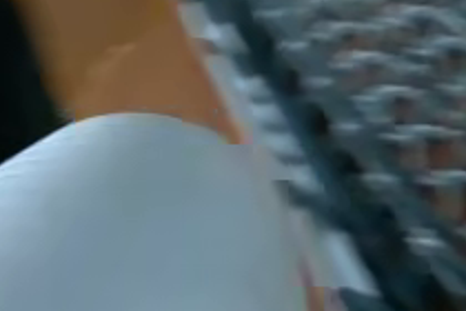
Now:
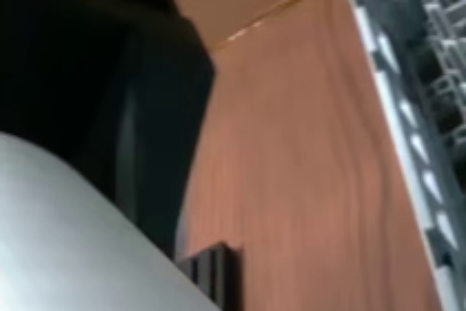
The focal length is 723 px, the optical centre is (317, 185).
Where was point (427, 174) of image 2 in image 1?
[279, 135]
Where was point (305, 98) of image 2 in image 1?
[173, 104]
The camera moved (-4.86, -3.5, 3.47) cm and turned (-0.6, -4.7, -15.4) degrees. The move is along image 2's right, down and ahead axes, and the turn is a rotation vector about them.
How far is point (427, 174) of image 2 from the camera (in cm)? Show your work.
Same point in image 1: (279, 135)
Lens distortion: small
Corrected for the turn = (279, 135) rotated by (0.6, 4.7, 15.4) degrees = (353, 127)
Disparity in x = 353 - 427 = -74 px
Pixels from centre = 353 - 317 = 36 px
Depth = (focal length * move right - pixels from centre * move ahead) / disparity = (723 * (-4.86) - 36 * 3.47) / (-74) = (-3513.78 - 124.92) / (-74) = -3638.7 / (-74) = 49.2 cm
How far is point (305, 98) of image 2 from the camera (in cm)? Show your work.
Same point in image 1: (173, 104)
Lens distortion: small
Corrected for the turn = (173, 104) rotated by (0.6, 4.7, 15.4) degrees = (260, 70)
Disparity in x = 260 - 305 = -45 px
Pixels from centre = 260 - 317 = -57 px
Depth = (focal length * move right - pixels from centre * move ahead) / disparity = (723 * (-4.86) - (-57) * 3.47) / (-45) = (-3513.78 - (-197.79)) / (-45) = -3315.99 / (-45) = 73.7 cm
